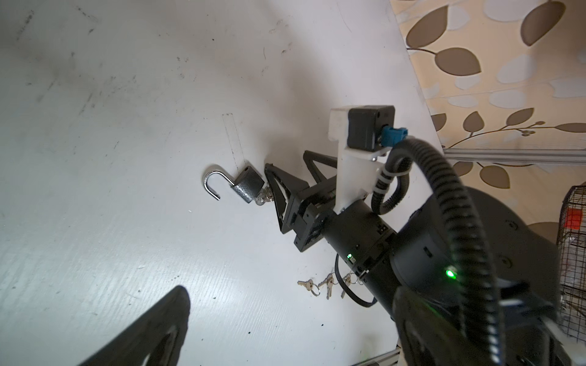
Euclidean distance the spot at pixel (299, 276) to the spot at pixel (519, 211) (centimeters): 81
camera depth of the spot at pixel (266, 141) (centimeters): 26
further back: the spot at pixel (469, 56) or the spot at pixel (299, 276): spot at pixel (469, 56)
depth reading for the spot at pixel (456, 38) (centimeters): 47
